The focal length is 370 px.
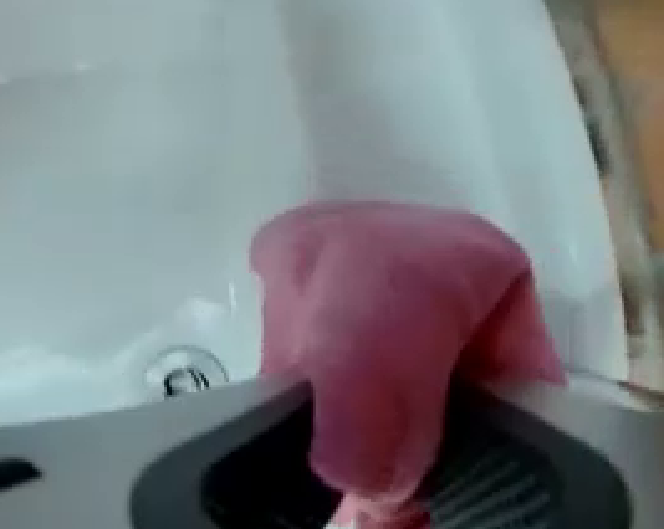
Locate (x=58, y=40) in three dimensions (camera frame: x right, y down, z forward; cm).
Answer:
(-13.8, -9.8, 14.3)

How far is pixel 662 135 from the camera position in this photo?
0.107 meters

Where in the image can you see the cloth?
[394, 319]

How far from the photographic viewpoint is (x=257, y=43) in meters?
0.157

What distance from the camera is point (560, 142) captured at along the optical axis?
0.145 metres

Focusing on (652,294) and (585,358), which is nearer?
(652,294)

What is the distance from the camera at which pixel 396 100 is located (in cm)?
15.9

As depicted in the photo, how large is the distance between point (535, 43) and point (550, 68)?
0.014m

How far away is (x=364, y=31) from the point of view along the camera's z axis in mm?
155

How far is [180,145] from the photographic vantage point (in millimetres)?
162

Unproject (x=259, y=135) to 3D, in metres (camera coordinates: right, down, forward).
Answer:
(-0.034, -0.057, 0.163)

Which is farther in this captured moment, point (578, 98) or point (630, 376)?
point (630, 376)

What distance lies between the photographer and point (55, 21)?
14.1cm

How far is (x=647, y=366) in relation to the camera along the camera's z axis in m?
0.149

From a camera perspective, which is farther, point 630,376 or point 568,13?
point 630,376

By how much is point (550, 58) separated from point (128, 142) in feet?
0.668

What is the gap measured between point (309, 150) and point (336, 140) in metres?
0.013

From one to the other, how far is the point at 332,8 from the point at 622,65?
0.139 metres
